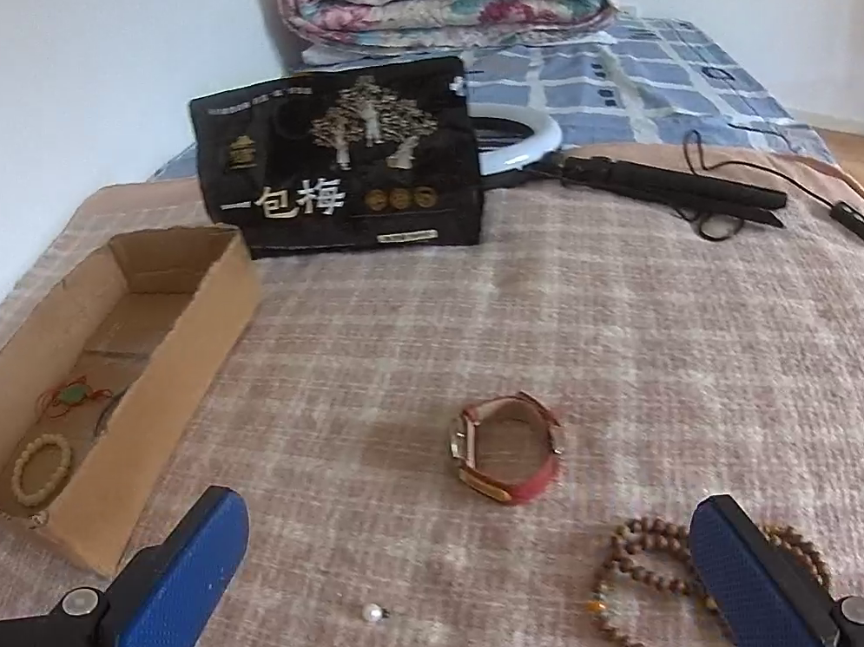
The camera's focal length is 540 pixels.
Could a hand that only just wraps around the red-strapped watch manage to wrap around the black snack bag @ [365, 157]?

no

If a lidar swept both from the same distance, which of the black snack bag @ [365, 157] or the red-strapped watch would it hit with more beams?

the black snack bag

